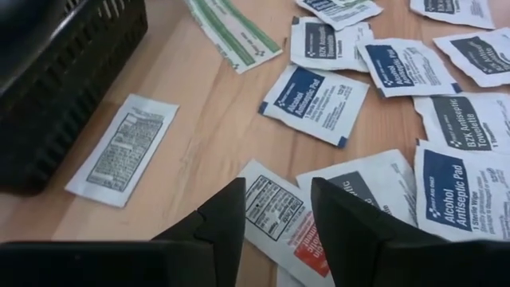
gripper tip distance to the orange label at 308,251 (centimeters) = 2.8
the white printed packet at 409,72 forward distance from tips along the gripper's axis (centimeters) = 6.6
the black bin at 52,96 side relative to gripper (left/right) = left
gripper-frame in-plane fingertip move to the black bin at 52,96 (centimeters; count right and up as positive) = [-9.8, 3.8]
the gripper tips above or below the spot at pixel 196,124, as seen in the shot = below
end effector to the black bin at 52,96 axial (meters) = 0.014
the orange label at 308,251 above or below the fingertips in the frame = below
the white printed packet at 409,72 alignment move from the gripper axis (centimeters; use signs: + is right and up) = [8.3, 4.4]
